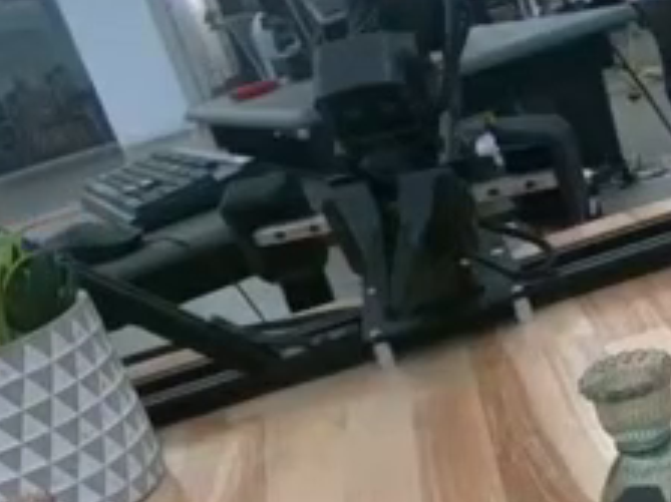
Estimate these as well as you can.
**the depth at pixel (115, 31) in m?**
~4.79 m

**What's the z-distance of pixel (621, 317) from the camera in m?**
~0.66 m

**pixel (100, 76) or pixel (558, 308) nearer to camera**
pixel (558, 308)

